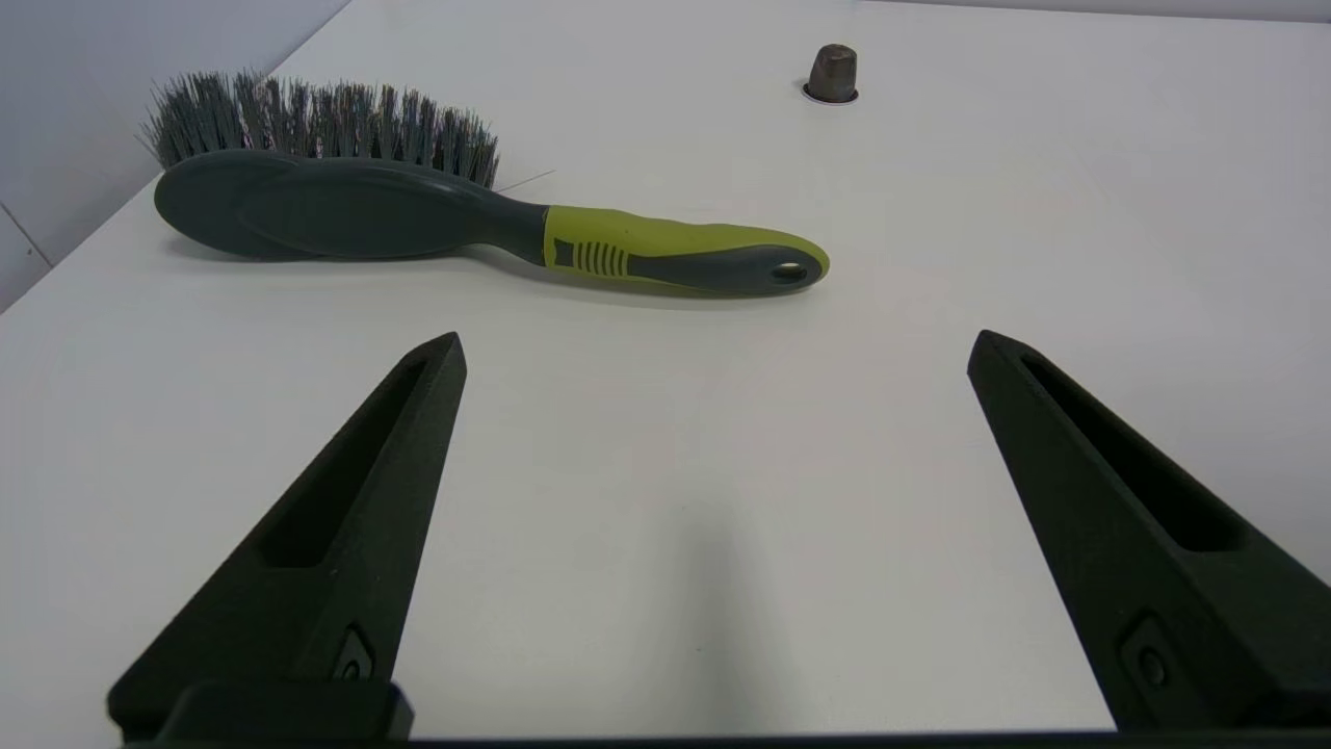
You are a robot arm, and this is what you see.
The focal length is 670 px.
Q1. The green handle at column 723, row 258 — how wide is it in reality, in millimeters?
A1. 26 millimeters.

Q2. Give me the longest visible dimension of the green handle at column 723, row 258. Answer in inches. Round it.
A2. 4 inches.

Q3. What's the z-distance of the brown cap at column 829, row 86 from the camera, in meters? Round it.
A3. 0.42 meters.

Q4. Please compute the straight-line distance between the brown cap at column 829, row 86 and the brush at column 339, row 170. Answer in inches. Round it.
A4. 12 inches.

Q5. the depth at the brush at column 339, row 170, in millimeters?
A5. 263 millimeters.

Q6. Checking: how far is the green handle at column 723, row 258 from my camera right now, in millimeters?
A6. 265 millimeters.

